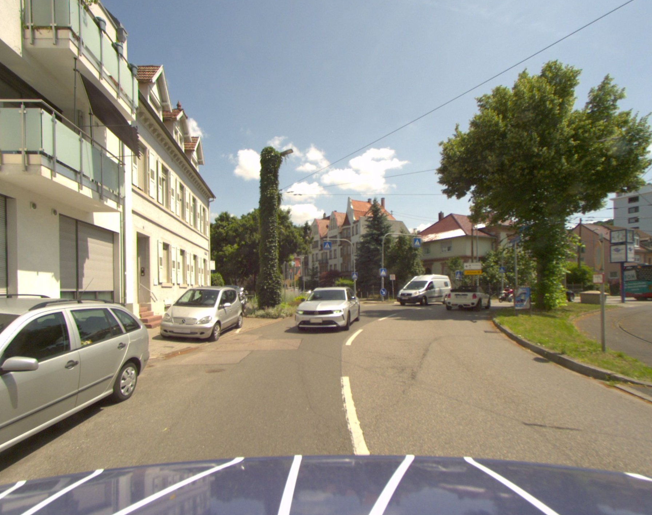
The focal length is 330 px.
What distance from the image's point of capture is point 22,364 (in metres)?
3.27

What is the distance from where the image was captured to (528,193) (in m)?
16.3

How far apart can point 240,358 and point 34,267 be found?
16.4 feet

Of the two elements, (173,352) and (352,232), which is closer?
(173,352)

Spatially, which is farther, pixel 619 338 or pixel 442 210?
pixel 442 210

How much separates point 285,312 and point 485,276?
2956cm

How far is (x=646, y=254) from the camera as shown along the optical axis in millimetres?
64482

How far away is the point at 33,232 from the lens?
22.7ft

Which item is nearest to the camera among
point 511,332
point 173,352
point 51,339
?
point 51,339

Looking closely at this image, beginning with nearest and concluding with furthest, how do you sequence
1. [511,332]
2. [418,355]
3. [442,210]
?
[418,355]
[511,332]
[442,210]

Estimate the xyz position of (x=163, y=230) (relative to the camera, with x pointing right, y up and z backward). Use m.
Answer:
(-7.50, 1.20, -14.79)

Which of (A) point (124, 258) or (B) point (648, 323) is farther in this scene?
(B) point (648, 323)

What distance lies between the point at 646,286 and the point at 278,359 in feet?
120

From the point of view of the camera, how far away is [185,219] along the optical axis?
716 inches

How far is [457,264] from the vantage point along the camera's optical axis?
39.0 metres

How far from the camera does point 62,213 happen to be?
790cm

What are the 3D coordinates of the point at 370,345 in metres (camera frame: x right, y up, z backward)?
(1.12, -2.29, -8.47)

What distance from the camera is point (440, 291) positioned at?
81.2 ft

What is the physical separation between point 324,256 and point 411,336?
69295mm

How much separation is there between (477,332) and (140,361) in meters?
9.93

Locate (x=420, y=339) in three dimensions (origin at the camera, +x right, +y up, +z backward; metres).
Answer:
(2.64, -2.36, -9.43)

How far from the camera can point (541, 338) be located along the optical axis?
28.6ft

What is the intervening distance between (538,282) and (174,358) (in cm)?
1644
